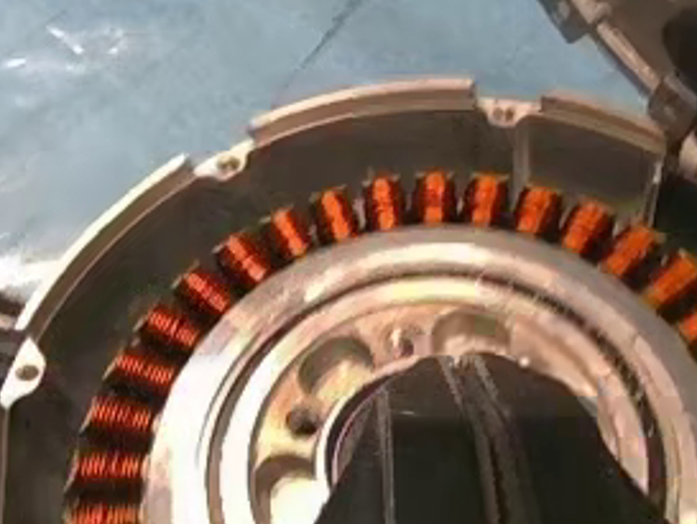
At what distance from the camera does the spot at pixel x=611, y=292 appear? ~11.6 cm
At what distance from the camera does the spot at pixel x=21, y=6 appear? ~19.7 cm
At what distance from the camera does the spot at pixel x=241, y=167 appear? ~12.8 cm
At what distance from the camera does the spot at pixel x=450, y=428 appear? ~8.1 cm
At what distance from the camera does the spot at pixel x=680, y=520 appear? ~10.4 cm
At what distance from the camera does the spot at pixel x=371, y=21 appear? ~18.7 cm
